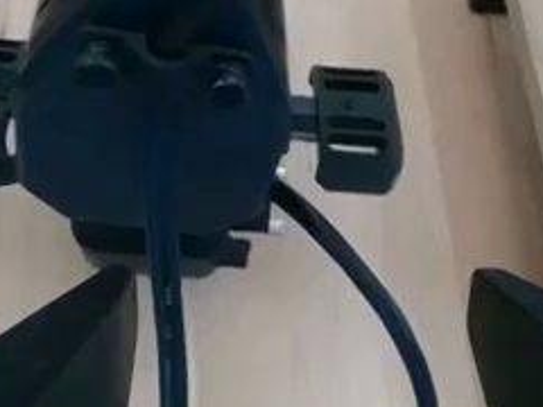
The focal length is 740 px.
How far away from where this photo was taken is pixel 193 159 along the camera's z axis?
6.59 inches

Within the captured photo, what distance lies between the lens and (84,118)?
0.156 m

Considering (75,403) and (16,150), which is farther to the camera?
(16,150)

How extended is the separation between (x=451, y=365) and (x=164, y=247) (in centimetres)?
24.4

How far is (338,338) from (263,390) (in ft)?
0.151

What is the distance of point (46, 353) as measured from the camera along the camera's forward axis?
3.03 inches

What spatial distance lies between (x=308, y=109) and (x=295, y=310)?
12.3 cm

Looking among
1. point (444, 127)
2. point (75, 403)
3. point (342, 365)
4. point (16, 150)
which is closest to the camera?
point (75, 403)

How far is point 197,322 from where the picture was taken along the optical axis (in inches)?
14.04

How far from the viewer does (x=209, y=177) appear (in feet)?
0.565

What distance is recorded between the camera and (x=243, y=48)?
5.80 inches

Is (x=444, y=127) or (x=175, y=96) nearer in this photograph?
(x=175, y=96)

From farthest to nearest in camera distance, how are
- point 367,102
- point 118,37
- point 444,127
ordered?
1. point 444,127
2. point 367,102
3. point 118,37

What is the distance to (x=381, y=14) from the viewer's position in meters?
0.445

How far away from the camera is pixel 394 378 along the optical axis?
0.369m

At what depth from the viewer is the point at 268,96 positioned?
6.13 inches

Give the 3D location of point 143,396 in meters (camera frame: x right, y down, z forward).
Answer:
(-0.060, 0.089, 0.339)

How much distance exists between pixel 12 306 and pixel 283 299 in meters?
0.131

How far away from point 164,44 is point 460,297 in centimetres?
28.6

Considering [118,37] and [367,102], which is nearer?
[118,37]

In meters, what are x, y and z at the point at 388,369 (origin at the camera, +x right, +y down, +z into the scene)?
(0.057, 0.082, 0.370)

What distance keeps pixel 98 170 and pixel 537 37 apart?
1.021 ft

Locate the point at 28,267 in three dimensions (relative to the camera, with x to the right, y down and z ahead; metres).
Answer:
(-0.117, 0.031, 0.347)
